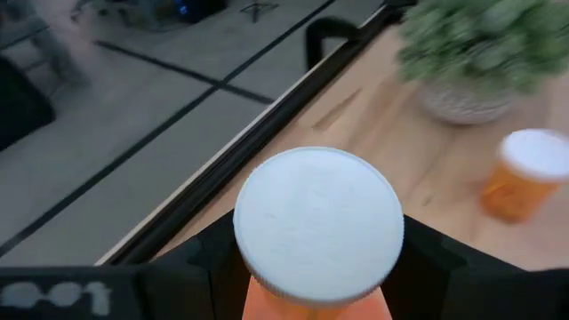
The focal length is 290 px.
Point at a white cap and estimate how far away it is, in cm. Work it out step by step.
Position in the image: (318, 216)
Endpoints: (234, 225), (403, 225)
Apparent size = 403 − 234 = 169 px
Actual size ≈ 4.3 cm
Distance from the camera = focal length × actual size / apparent size = 290 × 4.3 / 169 = 7.4 cm
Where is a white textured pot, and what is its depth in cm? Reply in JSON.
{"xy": [453, 102], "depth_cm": 29.0}
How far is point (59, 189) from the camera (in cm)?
170.3
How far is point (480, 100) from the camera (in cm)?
27.5
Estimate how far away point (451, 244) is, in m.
0.07
